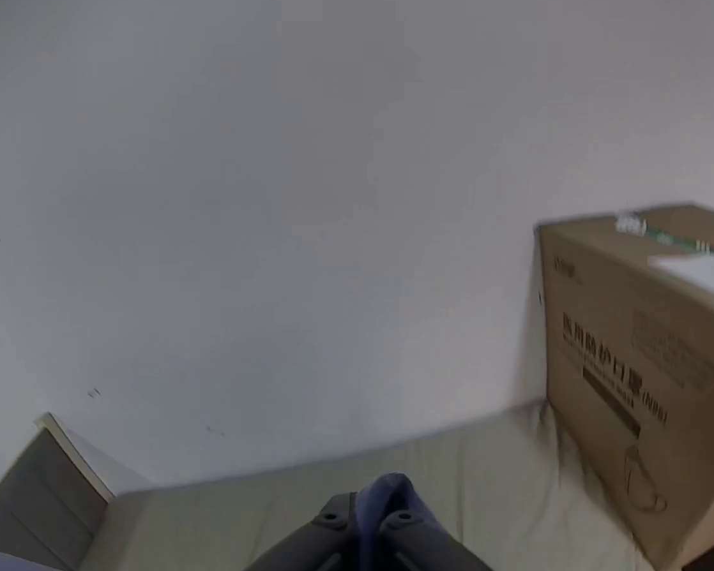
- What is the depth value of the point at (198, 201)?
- 72.3 cm.
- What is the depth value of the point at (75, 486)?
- 81.7 cm.
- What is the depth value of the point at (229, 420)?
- 88.6 cm.
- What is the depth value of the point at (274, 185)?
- 72.4 cm.
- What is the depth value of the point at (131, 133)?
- 66.4 cm.
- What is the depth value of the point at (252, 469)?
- 93.1 cm.
